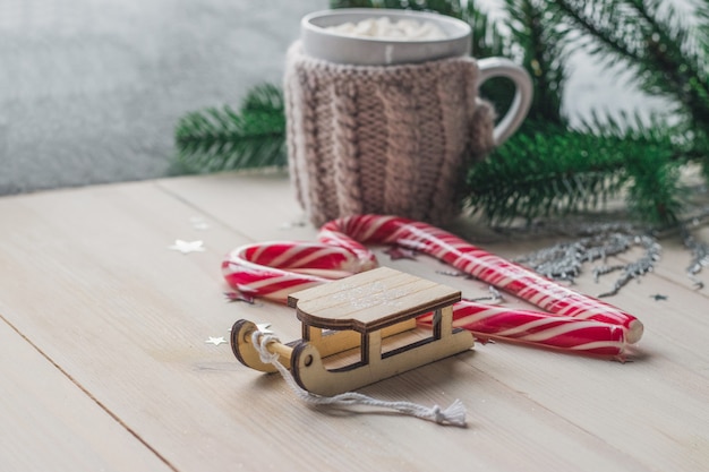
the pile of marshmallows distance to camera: 72 cm.
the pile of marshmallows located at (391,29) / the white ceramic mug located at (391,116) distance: 5 cm.
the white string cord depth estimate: 57 cm.
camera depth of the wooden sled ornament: 57 cm.
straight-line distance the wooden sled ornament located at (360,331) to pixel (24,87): 40 cm.
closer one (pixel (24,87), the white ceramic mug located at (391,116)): The white ceramic mug located at (391,116).
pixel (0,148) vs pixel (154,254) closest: Pixel (154,254).
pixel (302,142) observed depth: 72 cm.
